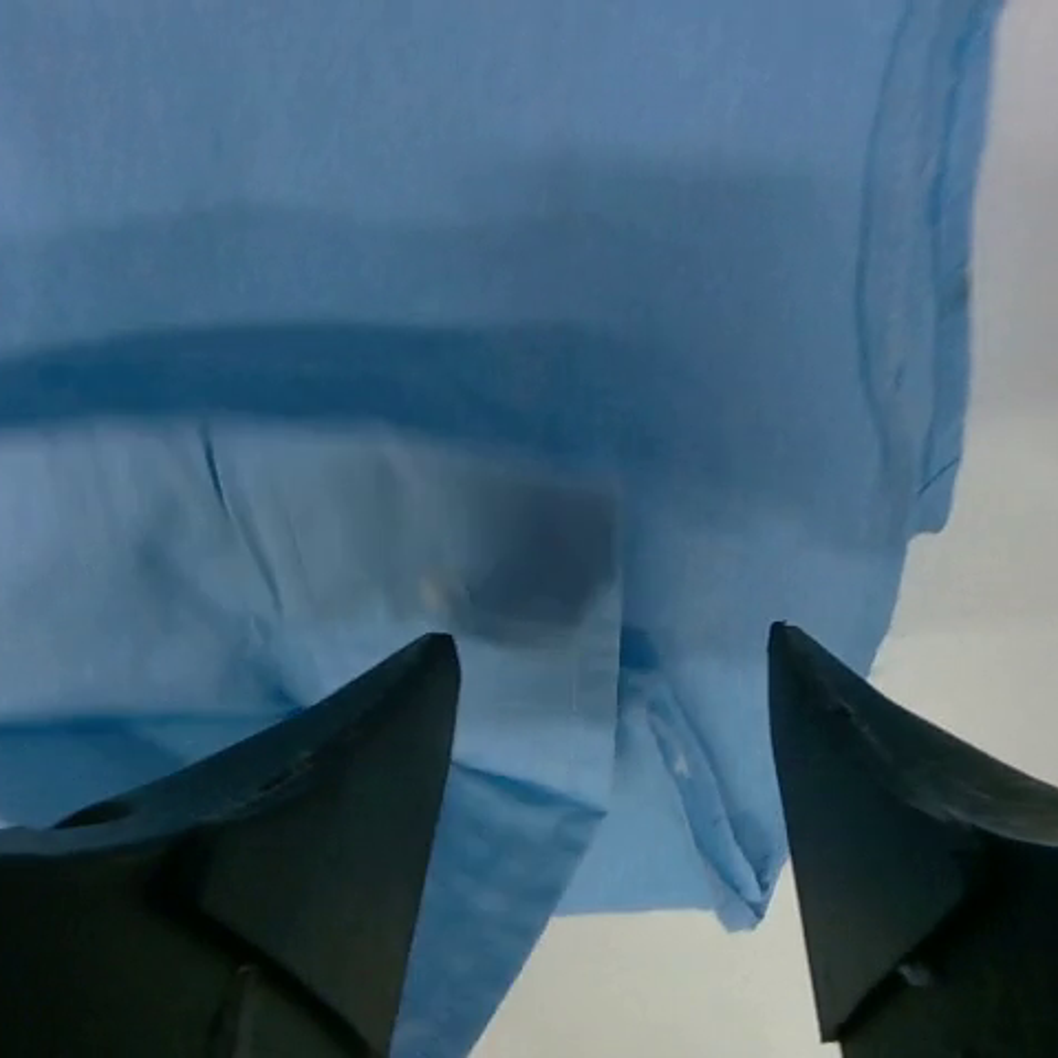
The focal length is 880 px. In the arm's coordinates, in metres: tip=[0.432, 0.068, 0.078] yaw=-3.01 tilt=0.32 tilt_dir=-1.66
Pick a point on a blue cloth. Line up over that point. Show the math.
Blue cloth: pixel (532, 329)
Spot straight below the gripper: (602, 525)
Error right in the picture ≈ -0.012 m
Error up in the picture ≈ 0.042 m
Picture right, in the arm's axes = (cos(yaw), sin(yaw)) = (cos(-3.01), sin(-3.01)) = (-0.991, -0.131)
Picture up, in the arm's axes = (-sin(yaw), cos(yaw)) = (0.131, -0.991)
Move = error right × picture right + error up × picture up = -0.012 × (-0.991, -0.131) + 0.042 × (0.131, -0.991) = (0.017, -0.040) m
Goal = tip + move = (0.432, 0.068) + (0.017, -0.040) = (0.449, 0.028) m
Distance to move = √(0.017² + (-0.040)²) = 0.043 m
Lined up already (within 0.02 m)? 0.043 ≥ 0.02, so no
